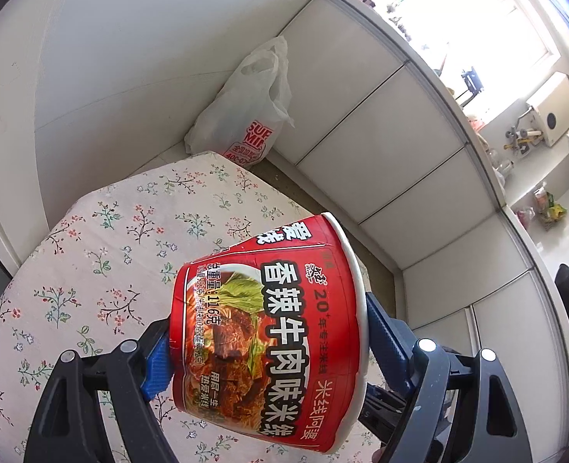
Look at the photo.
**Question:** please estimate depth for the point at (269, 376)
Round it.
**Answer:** The depth is 8 cm.

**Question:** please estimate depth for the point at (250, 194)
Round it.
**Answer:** The depth is 42 cm.

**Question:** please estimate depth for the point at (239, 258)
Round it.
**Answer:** The depth is 10 cm.

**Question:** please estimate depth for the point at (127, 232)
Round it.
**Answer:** The depth is 24 cm.

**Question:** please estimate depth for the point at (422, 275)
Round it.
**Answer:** The depth is 104 cm.

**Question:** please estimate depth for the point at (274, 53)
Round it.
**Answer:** The depth is 56 cm.

